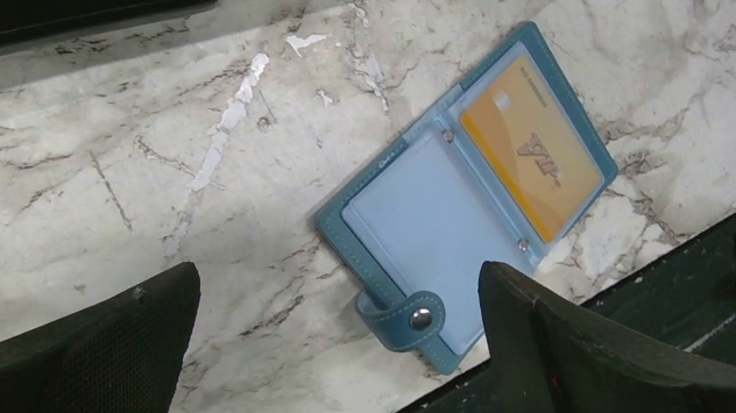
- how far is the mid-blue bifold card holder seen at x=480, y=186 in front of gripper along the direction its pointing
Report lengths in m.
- Close to 0.085 metres.
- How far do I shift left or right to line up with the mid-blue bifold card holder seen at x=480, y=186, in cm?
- My estimate is 6.5 centimetres to the right.
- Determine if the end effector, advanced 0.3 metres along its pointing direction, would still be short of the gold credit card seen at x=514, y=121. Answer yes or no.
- no
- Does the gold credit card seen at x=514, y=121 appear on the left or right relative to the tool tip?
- For the gold credit card seen at x=514, y=121, it's right.
